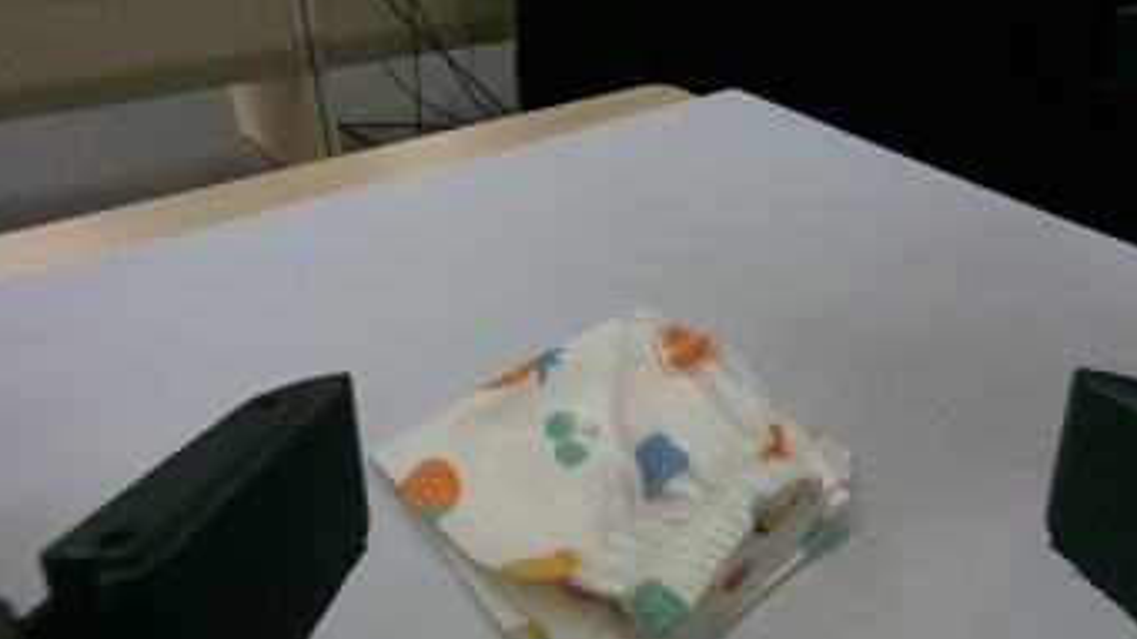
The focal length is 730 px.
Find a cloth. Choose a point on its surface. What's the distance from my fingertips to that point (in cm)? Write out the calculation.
Where the fingertips would meet: at (714, 386), depth ~ 11.2 cm
Cloth: at (616, 486), depth ~ 27.3 cm
Forward = object depth - fingertip depth = 27.3 - 11.2 = 16.1 cm
Right of the fingertips ~ -2.1 cm
Down from the fingertips ~ 4.7 cm
Straight-line distance = sqrt(forward**2 + right**2 + down**2) = sqrt(16.1**2 + (-2.1)**2 + 4.7**2) = 16.9 cm
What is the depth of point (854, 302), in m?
0.420
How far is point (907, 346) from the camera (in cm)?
38.9
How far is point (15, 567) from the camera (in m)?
0.242
